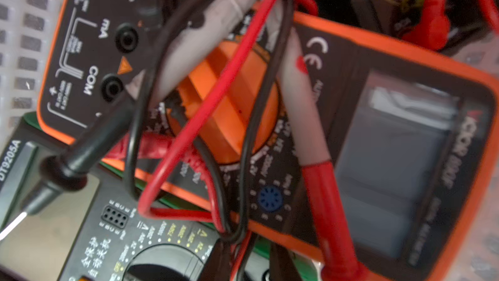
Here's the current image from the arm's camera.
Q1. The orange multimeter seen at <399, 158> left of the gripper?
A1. Nope.

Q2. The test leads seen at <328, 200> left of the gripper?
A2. Nope.

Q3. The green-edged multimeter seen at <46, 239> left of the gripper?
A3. Yep.

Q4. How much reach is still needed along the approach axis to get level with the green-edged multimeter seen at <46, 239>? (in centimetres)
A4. 1.0

